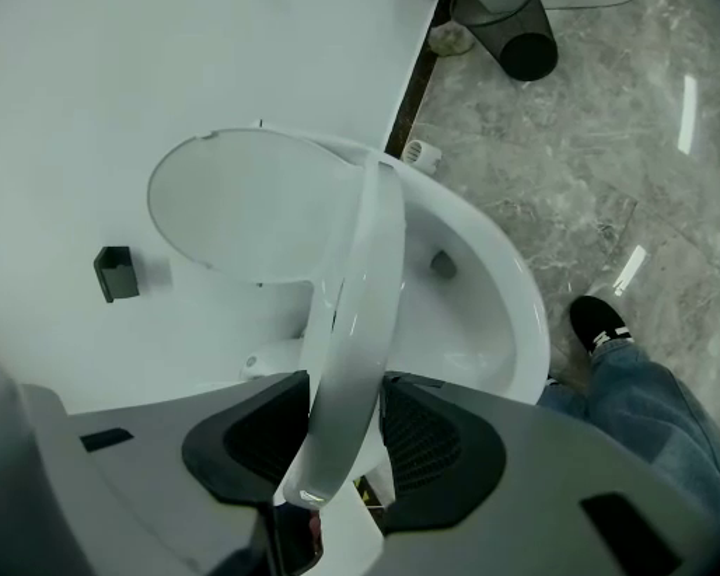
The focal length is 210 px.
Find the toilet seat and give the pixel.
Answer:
(364,288)

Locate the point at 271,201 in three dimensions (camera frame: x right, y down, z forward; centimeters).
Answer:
(-18.9, -18.4, 40.2)

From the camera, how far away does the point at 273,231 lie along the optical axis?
1.467ft

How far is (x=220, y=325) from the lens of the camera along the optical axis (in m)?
0.922

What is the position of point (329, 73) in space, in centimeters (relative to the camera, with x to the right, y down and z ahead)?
(-8.8, -69.2, 48.3)

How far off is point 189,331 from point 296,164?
3.169 ft

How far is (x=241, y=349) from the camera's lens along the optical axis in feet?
3.651

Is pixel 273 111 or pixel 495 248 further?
pixel 273 111

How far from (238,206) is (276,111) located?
395mm

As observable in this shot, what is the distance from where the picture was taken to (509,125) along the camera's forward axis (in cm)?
45.4

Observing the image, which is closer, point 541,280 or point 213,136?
point 213,136

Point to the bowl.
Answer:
(497, 302)

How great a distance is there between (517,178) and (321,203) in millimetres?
552

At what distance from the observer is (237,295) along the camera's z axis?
2.841ft

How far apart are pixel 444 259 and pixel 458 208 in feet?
0.963

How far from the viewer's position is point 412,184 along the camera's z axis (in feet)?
0.985

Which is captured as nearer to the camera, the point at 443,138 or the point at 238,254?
the point at 238,254

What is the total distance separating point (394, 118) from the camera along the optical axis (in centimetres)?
71.1

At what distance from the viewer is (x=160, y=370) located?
2.892 ft
